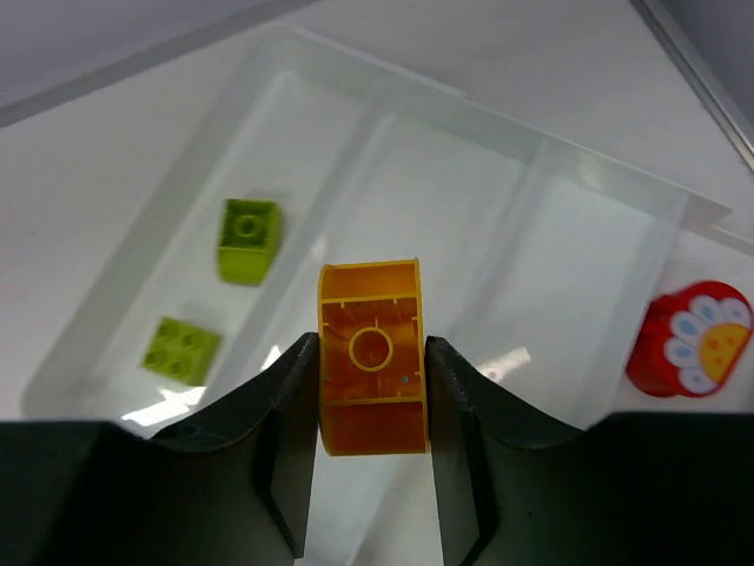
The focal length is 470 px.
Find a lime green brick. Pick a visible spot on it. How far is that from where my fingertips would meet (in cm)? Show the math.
Where the fingertips would meet: pixel (373, 346), depth: about 14.9 cm
Lime green brick: pixel (179, 354), depth: about 25.7 cm
Ahead = object depth - fingertip depth = 25.7 - 14.9 = 10.8 cm
Right of the fingertips: about -10.8 cm
Down from the fingertips: about 2.0 cm
Total distance = sqrt(ahead^2 + right^2 + down^2) = sqrt(10.8^2 + (-10.8)^2 + 2.0^2) = 15.4 cm
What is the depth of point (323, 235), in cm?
28.9
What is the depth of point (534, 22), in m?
0.323
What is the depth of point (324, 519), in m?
0.247
